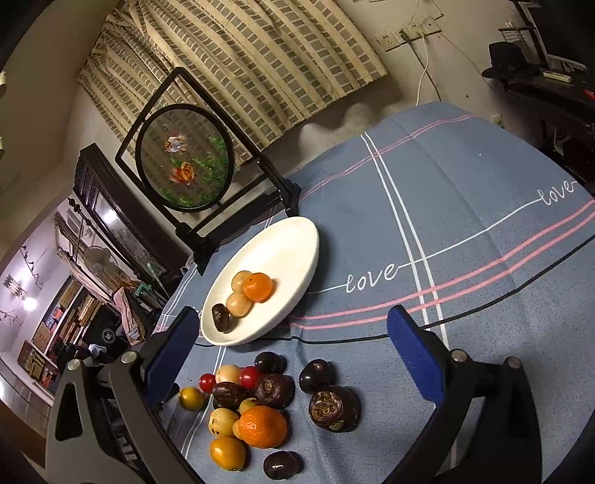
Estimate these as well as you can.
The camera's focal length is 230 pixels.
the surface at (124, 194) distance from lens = 54.0 inches
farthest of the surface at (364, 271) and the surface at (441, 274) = The surface at (364, 271)
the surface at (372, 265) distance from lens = 9.9 inches
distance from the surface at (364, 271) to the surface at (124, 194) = 71.9 inches
